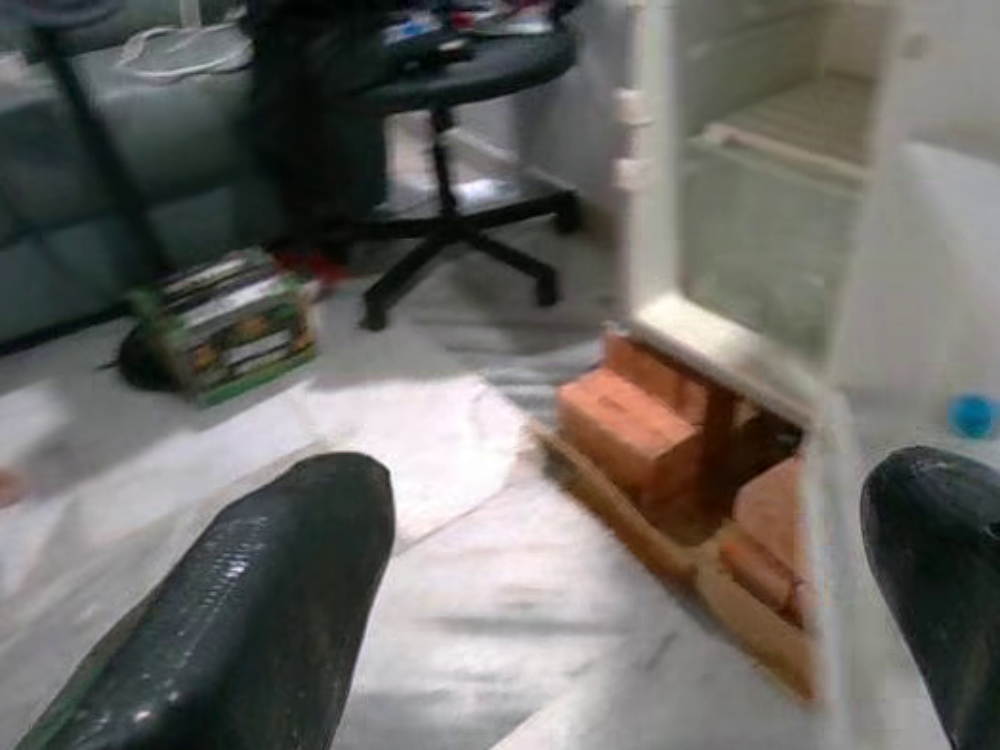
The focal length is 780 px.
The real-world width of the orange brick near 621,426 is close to 0.122 m.
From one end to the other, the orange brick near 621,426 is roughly 0.221 m.
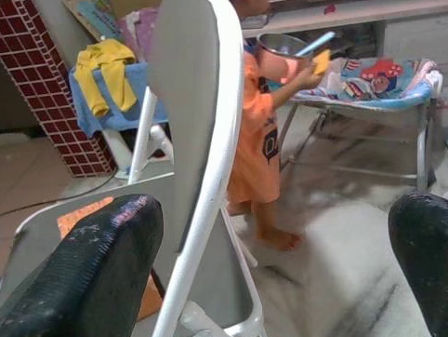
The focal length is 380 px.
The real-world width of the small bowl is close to 0.114 m.
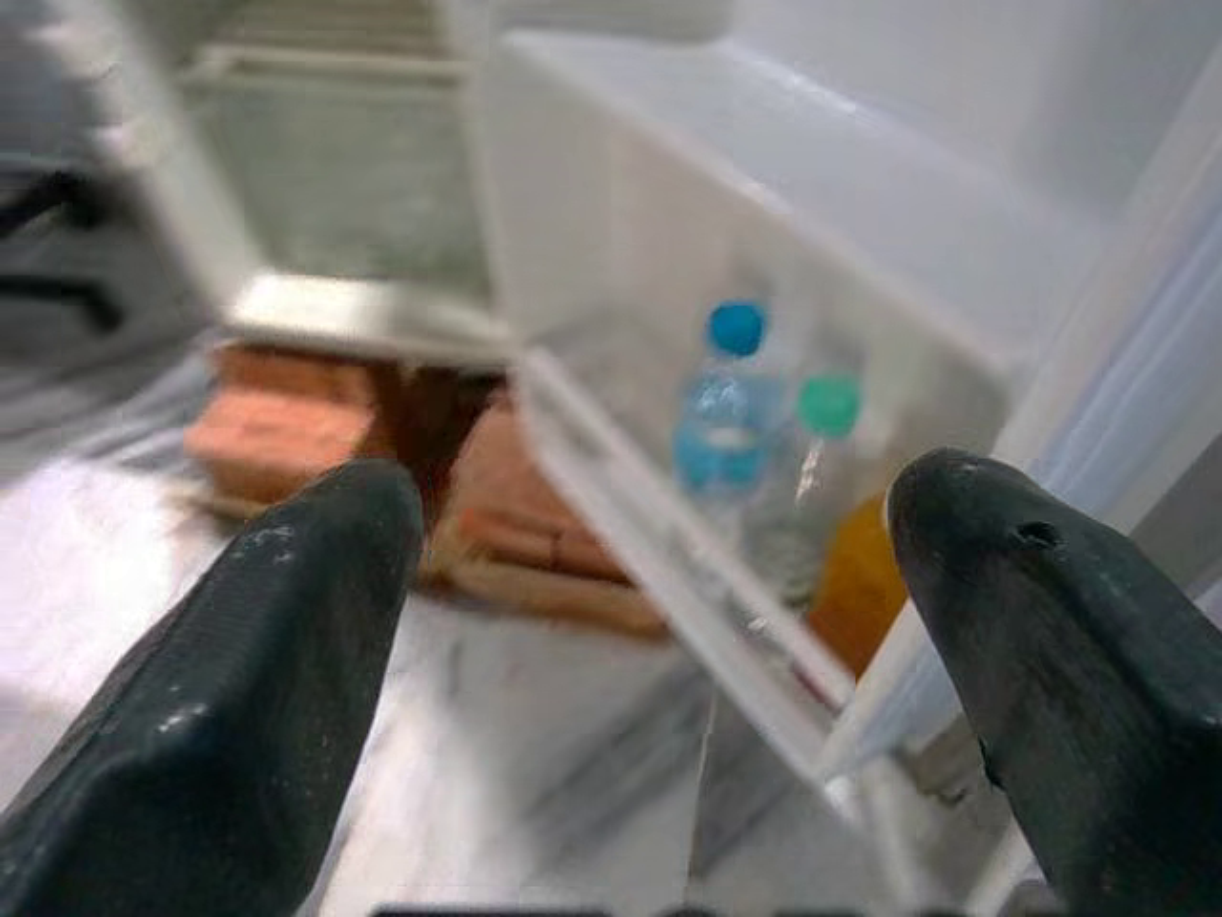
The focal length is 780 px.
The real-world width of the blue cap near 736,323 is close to 0.030 m.
